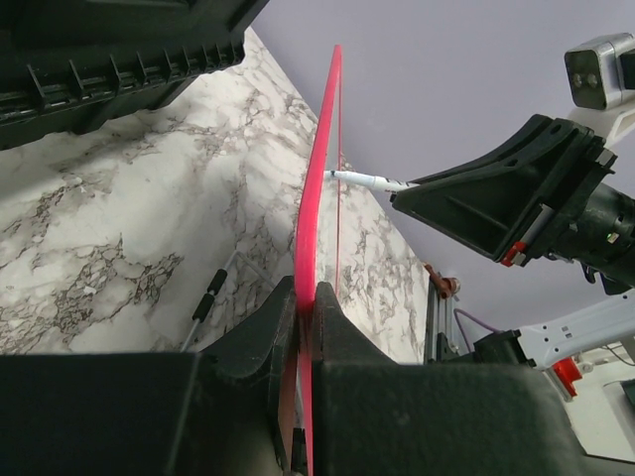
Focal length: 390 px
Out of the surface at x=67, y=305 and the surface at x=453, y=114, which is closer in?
surface at x=67, y=305
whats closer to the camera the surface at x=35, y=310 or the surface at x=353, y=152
surface at x=35, y=310
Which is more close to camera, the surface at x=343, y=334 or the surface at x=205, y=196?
surface at x=343, y=334
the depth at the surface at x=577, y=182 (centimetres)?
24.5
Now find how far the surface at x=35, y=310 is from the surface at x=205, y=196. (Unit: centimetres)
20.9
